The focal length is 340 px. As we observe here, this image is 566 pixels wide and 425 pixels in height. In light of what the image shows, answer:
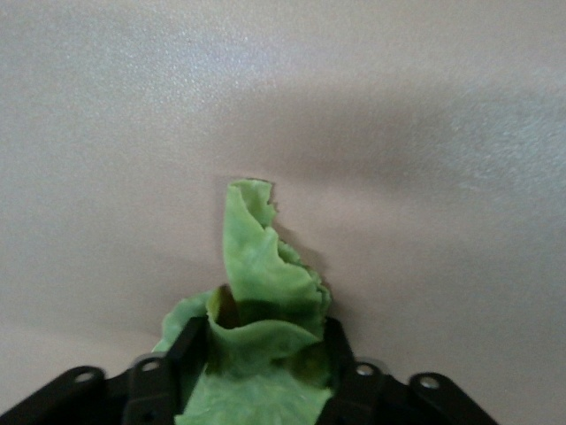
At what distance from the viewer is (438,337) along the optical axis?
0.490 feet

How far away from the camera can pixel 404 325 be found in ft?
0.489

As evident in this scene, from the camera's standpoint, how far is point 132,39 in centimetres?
12.3

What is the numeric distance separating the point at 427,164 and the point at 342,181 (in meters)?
0.032

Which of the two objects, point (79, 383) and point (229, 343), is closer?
point (79, 383)

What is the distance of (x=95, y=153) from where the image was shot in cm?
13.7

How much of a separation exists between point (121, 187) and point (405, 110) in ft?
0.377

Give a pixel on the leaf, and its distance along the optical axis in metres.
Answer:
(262, 266), 0.128 metres

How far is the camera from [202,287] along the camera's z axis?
15.1cm

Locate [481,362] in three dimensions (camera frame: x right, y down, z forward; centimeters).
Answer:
(8.7, 6.5, 15.2)

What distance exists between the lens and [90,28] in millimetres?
123

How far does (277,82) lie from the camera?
0.404 ft

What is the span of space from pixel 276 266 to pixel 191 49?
0.085 metres

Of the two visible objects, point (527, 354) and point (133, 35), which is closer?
point (133, 35)

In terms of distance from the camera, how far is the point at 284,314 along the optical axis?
135mm

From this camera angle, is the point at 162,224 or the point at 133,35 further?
the point at 162,224

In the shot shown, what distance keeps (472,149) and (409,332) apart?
0.265ft

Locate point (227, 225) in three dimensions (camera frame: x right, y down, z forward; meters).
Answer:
(-0.022, 0.003, 0.129)
